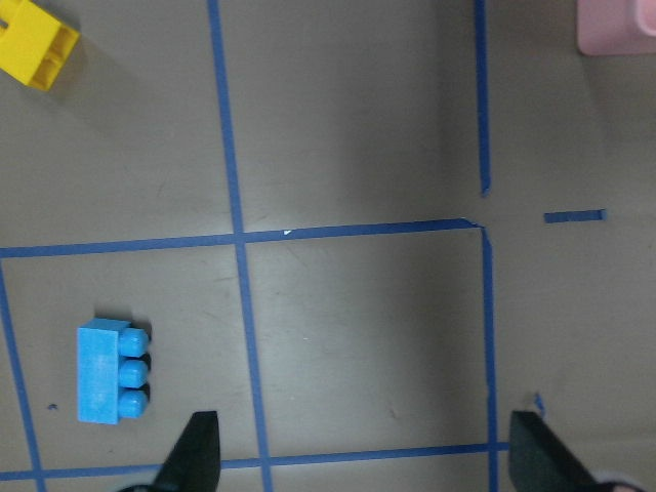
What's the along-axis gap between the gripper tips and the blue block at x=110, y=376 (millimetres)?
285 millimetres

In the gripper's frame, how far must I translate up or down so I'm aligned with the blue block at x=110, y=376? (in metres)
0.096 metres down

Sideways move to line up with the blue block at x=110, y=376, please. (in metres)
0.224 metres left

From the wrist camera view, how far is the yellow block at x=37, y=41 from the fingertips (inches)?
17.1 inches

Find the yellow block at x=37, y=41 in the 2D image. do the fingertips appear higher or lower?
lower

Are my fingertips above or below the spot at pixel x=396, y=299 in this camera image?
below

